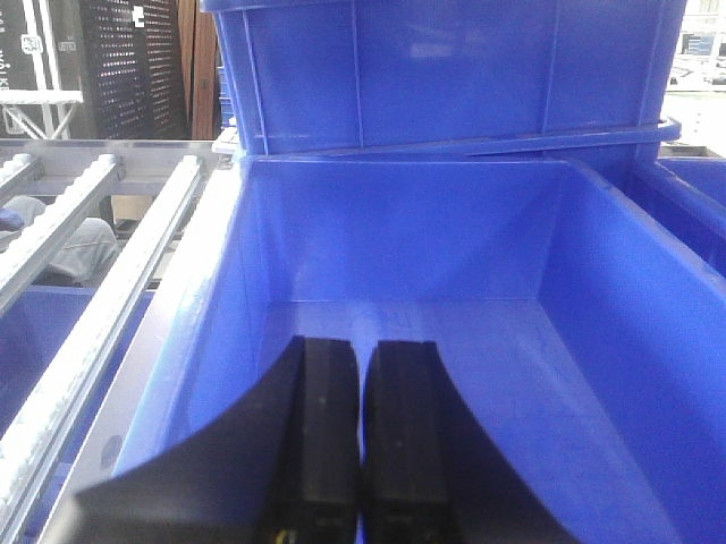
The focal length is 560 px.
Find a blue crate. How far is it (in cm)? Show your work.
Pixel: (331, 74)
Edge pixels: (230, 77), (667, 77)
Size in pixels = 667 - 230 = 437 px
True size ≈ 43.5 cm
Distance = focal length · true size / size in pixels = 560 · 43.5 / 437 = 55.7 cm
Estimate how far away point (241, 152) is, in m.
0.575
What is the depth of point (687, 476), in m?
0.386
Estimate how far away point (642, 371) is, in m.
0.441
